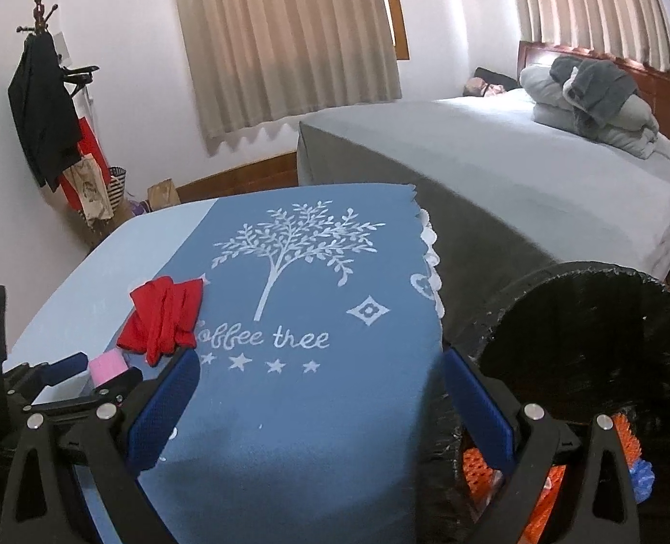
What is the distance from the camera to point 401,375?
18.5 cm

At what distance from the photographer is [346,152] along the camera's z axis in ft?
3.435

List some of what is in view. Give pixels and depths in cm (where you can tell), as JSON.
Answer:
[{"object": "grey bed", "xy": [513, 165], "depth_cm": 56.2}, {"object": "coat stand", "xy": [40, 15]}, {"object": "black-lined trash bin", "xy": [585, 338]}]

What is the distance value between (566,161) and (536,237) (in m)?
0.444

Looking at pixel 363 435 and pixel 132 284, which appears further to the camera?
pixel 132 284

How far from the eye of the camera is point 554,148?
26.71 inches

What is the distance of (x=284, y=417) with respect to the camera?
0.170 m

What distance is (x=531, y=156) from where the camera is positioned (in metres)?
0.614

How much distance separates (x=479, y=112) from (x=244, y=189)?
5.447 feet

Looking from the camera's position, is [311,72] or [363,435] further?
[311,72]

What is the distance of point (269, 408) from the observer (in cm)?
17.6

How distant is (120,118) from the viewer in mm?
1426

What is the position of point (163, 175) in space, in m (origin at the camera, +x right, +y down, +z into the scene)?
(-1.236, -0.704, 1.801)

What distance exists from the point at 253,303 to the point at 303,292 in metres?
0.047

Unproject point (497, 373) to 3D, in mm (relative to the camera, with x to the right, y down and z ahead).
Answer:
(119, 74, 183)

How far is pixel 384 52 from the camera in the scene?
1.750m

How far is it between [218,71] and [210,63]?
0.089m

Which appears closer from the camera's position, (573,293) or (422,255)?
(573,293)
